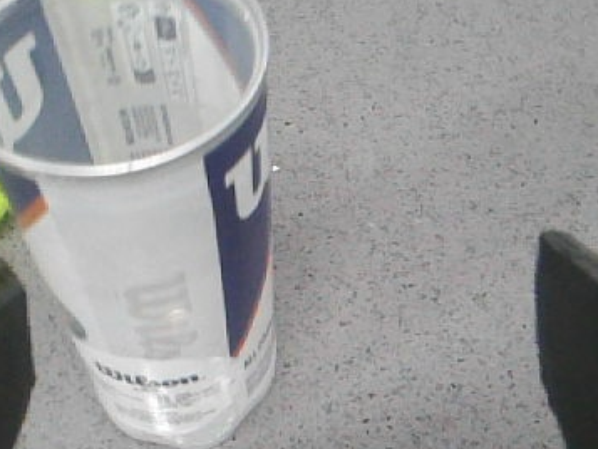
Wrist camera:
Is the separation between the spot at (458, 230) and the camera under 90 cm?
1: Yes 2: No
1
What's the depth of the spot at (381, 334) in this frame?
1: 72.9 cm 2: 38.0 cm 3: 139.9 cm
2
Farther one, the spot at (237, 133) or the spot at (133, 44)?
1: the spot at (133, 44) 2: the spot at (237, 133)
1
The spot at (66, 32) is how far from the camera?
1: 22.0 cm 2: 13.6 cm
1
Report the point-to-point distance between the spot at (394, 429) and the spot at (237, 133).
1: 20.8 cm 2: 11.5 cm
1
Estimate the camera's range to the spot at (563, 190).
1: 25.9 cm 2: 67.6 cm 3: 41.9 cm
3
